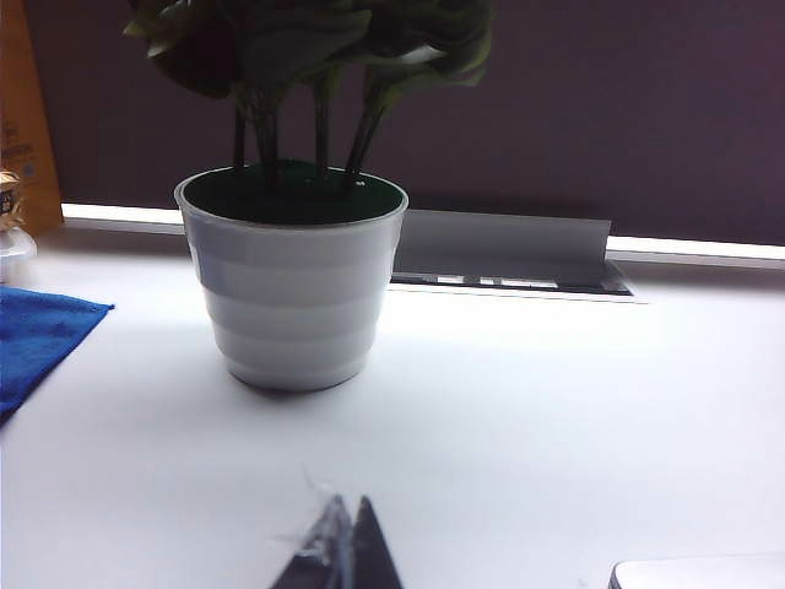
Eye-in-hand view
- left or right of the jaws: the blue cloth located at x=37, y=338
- Confirmed: left.
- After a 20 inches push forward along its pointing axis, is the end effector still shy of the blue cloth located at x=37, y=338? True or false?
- false
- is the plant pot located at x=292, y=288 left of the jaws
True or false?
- true
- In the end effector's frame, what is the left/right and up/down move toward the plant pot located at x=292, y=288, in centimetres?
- The alignment correction needed for the plant pot located at x=292, y=288 in the tool frame is 6 centimetres to the left and 9 centimetres down.
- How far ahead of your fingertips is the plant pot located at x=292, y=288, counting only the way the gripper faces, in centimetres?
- 24 centimetres along the approach axis.
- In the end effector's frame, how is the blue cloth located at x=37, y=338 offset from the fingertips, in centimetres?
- Move 28 centimetres to the left, 16 centimetres down and 30 centimetres forward.
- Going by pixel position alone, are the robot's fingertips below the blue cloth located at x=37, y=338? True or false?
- True.
